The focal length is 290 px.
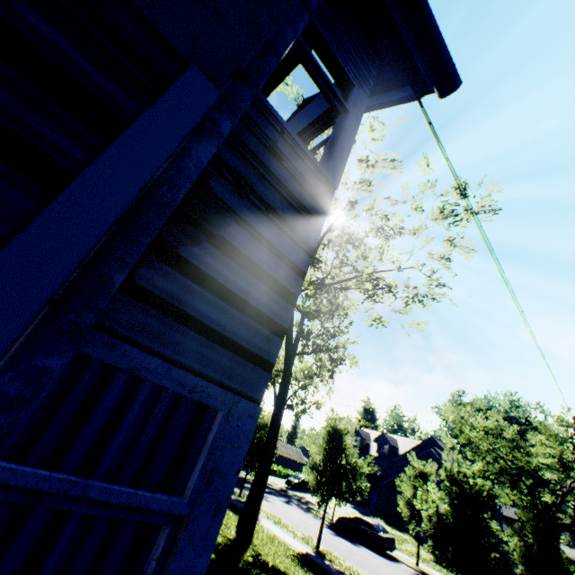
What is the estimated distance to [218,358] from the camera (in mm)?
1555

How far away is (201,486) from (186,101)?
5.47 feet

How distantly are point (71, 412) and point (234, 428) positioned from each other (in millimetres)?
760

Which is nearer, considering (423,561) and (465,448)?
(423,561)

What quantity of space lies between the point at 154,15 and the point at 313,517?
32.3 metres

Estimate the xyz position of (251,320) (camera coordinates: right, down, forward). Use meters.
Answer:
(-0.22, 0.20, 1.74)

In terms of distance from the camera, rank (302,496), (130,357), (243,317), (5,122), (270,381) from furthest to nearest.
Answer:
(270,381)
(302,496)
(243,317)
(130,357)
(5,122)

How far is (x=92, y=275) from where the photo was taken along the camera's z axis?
81cm

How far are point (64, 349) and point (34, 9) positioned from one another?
0.93 metres

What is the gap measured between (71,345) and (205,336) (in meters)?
0.78

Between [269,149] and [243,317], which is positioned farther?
[269,149]

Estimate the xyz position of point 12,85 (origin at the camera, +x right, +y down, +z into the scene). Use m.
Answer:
(-0.69, -0.51, 0.73)

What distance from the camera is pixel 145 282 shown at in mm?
1373

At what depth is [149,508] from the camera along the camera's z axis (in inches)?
48.2

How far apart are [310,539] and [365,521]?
834 centimetres

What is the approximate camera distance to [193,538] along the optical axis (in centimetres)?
131

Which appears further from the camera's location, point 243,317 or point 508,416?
point 508,416

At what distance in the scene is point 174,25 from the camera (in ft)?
3.55

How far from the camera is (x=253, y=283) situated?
180 cm

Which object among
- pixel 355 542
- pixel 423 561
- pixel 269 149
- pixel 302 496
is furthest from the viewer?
pixel 302 496

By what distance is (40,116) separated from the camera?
75 centimetres

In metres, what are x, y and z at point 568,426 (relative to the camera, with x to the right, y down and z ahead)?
(20.17, 9.97, 20.66)

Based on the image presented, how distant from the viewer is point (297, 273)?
2074mm
